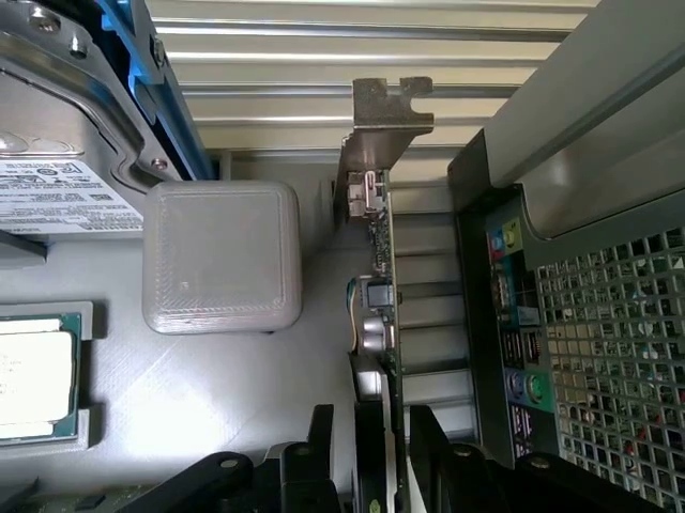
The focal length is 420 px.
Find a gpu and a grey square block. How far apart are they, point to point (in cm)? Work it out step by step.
Gpu: at (377, 310), depth ~ 14.3 cm
Grey square block: at (222, 257), depth ~ 7.4 cm
Offset across the image ~ 3.7 cm
Depth offset = 14.3 - 7.4 = 6.9 cm
Distance = sqrt(offset across the image**2 + depth offset**2) = sqrt(3.7**2 + 6.9**2) = 7.8 cm
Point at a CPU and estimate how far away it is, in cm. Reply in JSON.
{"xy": [37, 374], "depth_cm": 17.8}
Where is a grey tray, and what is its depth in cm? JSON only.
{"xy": [268, 397], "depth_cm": 20.4}
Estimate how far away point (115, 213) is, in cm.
16.0
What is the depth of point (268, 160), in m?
0.231
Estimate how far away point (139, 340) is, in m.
0.200
